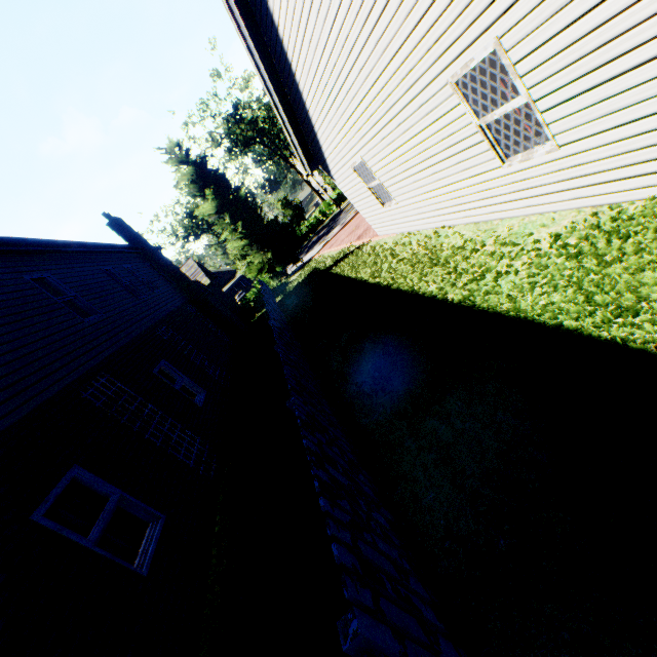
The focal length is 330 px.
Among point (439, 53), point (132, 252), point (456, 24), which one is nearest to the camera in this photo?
point (456, 24)

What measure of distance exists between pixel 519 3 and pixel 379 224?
7980mm

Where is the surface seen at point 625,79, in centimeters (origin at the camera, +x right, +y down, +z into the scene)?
(292, -245, 323)

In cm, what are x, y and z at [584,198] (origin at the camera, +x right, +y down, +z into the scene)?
(358, -181, 459)

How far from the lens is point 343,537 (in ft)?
7.16

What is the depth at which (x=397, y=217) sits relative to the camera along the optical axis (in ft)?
32.0

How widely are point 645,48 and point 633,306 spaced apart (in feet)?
7.59

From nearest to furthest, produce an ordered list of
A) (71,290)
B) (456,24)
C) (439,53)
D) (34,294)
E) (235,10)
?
(456,24)
(439,53)
(235,10)
(34,294)
(71,290)

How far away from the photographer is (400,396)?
4637 mm

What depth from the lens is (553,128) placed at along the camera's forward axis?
4.14m

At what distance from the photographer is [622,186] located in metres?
4.05

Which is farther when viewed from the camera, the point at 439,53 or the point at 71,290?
the point at 71,290

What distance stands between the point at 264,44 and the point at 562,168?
23.9 ft

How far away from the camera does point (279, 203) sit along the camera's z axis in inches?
1719

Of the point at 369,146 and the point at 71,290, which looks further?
the point at 71,290

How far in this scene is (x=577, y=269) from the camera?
153 inches

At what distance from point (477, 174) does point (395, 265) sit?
2955 mm

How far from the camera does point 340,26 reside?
5.53m

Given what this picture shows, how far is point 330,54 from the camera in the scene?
632 centimetres

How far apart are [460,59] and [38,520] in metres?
7.82

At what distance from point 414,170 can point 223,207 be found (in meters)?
23.5

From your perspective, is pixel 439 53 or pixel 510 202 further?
pixel 510 202

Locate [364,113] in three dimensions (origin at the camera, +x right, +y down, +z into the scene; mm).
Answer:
(770, -4544, 6941)
